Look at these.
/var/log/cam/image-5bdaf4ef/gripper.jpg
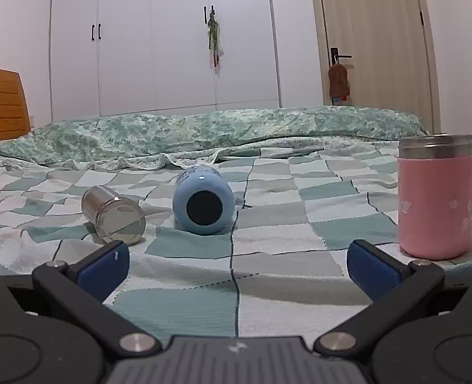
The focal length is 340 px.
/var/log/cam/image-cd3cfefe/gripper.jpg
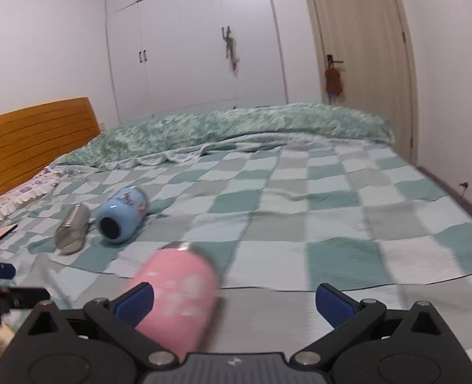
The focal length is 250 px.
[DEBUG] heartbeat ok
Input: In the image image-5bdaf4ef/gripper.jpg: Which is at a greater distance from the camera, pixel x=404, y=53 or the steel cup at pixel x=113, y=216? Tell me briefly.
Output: Pixel x=404, y=53 is the more distant one.
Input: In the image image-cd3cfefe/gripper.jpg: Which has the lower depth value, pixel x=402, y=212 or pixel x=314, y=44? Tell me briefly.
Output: Going with pixel x=402, y=212.
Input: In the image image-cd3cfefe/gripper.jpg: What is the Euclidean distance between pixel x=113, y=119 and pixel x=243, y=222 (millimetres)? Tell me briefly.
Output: Looks like 2502 millimetres.
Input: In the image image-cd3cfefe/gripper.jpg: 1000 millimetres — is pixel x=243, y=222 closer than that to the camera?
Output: yes
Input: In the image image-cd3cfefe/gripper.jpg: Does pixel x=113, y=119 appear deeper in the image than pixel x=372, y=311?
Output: yes
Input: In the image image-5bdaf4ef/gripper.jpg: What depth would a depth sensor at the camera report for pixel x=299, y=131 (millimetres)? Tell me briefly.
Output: I'd estimate 1125 millimetres.
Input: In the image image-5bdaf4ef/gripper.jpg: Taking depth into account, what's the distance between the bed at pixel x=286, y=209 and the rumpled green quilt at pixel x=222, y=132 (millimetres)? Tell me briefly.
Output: About 710 millimetres, straight-line.
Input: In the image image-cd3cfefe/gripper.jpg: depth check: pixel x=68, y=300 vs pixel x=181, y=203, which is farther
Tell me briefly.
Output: Pixel x=181, y=203, by depth.
